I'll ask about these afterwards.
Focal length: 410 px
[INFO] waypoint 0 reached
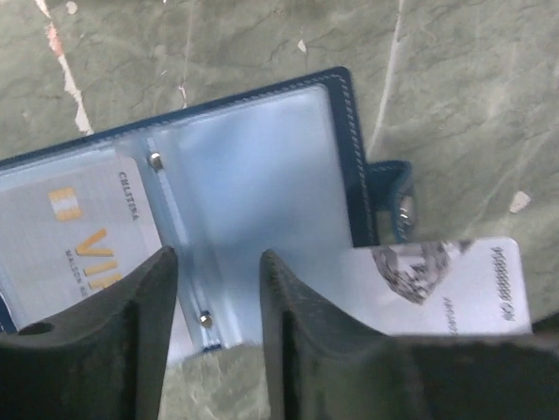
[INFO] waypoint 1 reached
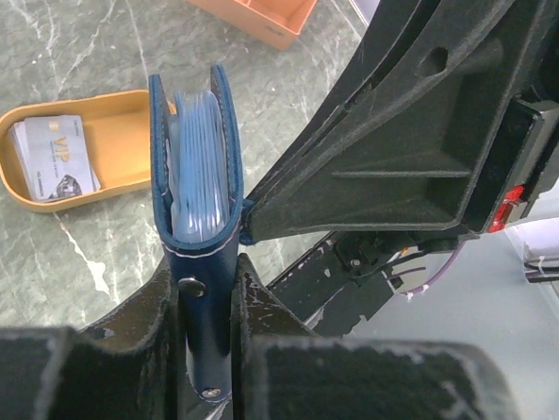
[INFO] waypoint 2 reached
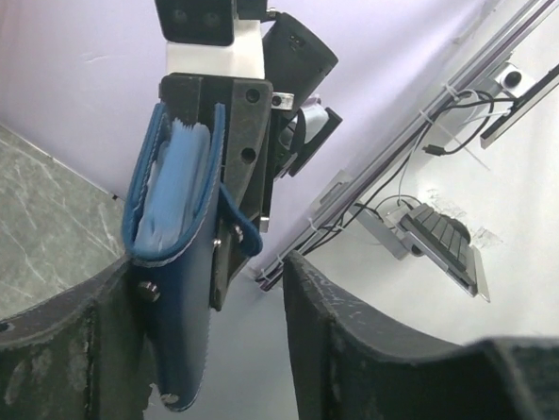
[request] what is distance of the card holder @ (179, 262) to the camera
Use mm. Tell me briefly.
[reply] The camera is 113 millimeters from the card holder @ (179, 262).
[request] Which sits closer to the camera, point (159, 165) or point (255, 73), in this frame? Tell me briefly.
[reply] Point (159, 165), it seems.
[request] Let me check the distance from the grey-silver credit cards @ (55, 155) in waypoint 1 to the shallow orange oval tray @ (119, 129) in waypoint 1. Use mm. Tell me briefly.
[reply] That's roughly 84 millimeters.
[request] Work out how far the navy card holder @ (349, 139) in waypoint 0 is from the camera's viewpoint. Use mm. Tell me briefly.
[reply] That's 165 millimeters.
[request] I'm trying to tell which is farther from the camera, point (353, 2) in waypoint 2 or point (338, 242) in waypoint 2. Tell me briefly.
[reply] I'd go with point (338, 242) in waypoint 2.
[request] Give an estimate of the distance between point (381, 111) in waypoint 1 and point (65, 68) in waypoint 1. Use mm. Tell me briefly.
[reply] ~430 millimeters
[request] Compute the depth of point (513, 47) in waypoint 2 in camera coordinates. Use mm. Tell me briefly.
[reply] I'd estimate 708 millimeters.
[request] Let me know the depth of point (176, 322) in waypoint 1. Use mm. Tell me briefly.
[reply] I'd estimate 79 millimeters.
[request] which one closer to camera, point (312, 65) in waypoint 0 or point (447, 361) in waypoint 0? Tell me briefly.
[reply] Point (447, 361) in waypoint 0, it seems.
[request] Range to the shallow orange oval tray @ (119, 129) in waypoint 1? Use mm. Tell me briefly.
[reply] 448 millimeters.
